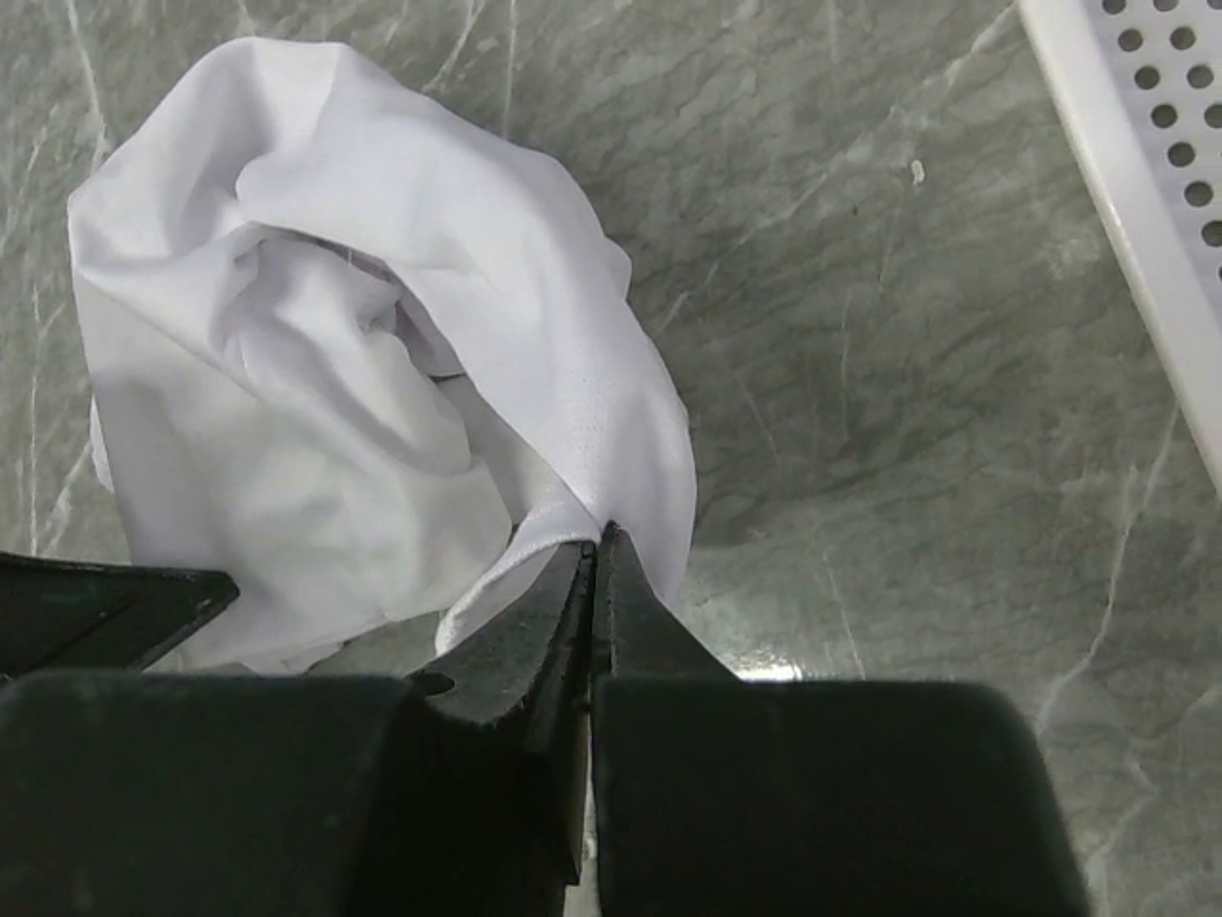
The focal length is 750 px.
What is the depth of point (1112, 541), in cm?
21.5
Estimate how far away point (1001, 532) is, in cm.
22.6
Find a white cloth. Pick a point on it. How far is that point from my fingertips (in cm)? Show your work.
Where the fingertips would meet: at (599, 548), depth ≈ 14.9 cm
White cloth: at (384, 383), depth ≈ 25.6 cm
Forward = object depth - fingertip depth = 25.6 - 14.9 = 10.7 cm
Right of the fingertips ≈ -7.7 cm
Down from the fingertips ≈ -4.3 cm
Distance = √(forward² + right² + down²) = √(10.7² + (-7.7)² + (-4.3)²) = 13.9 cm
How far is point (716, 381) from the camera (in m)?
0.261
